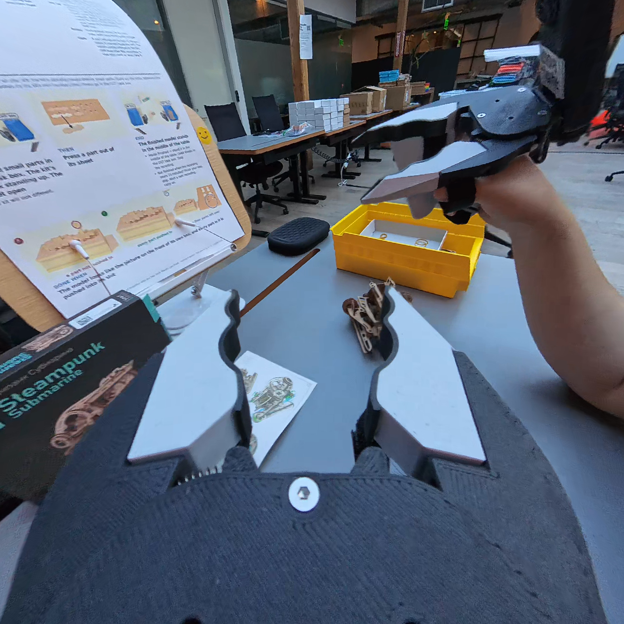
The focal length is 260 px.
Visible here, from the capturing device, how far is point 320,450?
0.322m

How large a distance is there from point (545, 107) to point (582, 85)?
2.1cm

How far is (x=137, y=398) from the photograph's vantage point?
74 mm

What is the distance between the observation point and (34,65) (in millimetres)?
280

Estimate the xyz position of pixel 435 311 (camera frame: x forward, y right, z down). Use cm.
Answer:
(50.3, 23.8, -0.2)

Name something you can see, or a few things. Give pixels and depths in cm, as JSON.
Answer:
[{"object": "open booklet", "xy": [280, 395], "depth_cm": 38.2}, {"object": "wooden stand", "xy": [242, 219], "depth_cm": 48.2}, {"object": "wooden model", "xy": [363, 314], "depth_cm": 46.6}, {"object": "grey table", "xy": [489, 337], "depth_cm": 44.3}, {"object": "dark kit box", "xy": [67, 382], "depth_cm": 26.0}, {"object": "yellow bin", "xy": [402, 266], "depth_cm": 54.1}]

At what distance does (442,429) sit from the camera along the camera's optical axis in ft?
0.214

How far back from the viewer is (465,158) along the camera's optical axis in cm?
21.3

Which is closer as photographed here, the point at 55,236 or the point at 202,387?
the point at 202,387

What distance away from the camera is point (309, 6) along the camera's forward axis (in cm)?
469.4

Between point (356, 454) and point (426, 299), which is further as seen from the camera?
point (426, 299)

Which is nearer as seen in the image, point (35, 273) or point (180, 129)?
point (35, 273)

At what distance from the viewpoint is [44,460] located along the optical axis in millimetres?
265

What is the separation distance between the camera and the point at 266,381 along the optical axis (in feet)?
1.326

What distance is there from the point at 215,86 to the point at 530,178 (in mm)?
5513

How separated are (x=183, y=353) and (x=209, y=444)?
3.5cm

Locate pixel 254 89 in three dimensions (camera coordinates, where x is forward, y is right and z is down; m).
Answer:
(4.790, -1.044, -4.071)

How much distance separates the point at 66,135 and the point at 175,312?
30.8cm
